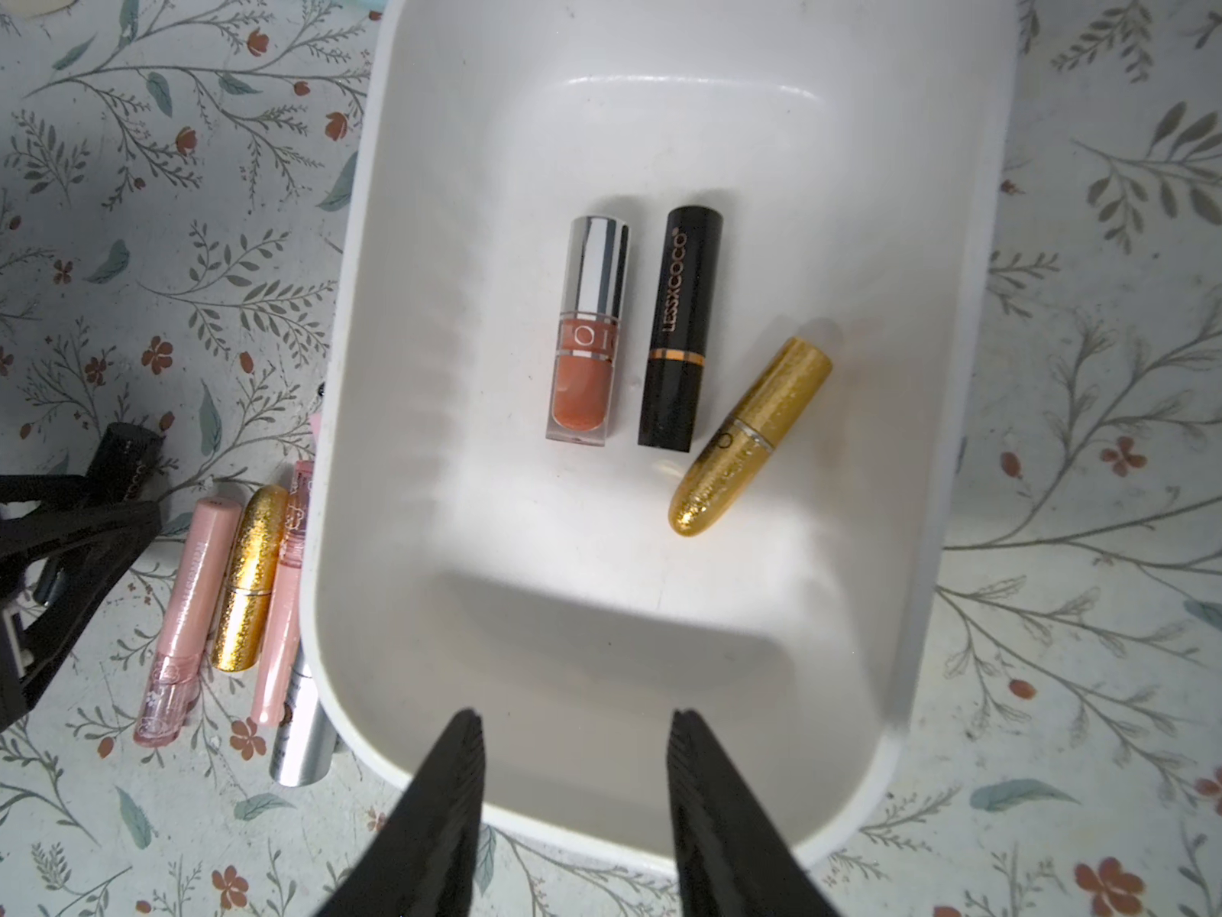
What is the position of the gold glitter lipstick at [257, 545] expressed in the camera frame? Axes: x right, y up, z forward. Answer in millimeters.

(-138, -39, 218)

